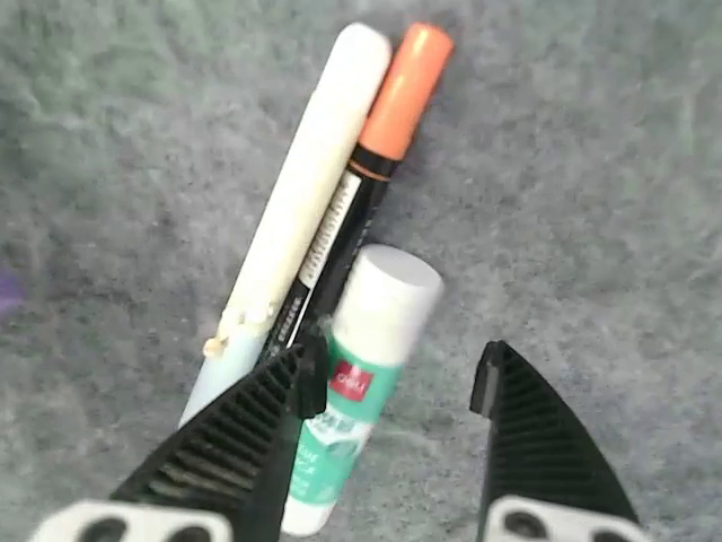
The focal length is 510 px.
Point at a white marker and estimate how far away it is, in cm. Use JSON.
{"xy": [306, 192], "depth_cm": 10.9}
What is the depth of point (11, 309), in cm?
13.1
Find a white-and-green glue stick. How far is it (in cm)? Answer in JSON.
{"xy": [363, 374], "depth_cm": 11.8}
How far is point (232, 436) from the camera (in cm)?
9.0
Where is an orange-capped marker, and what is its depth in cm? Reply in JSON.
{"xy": [389, 102], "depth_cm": 10.2}
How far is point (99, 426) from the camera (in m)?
0.145
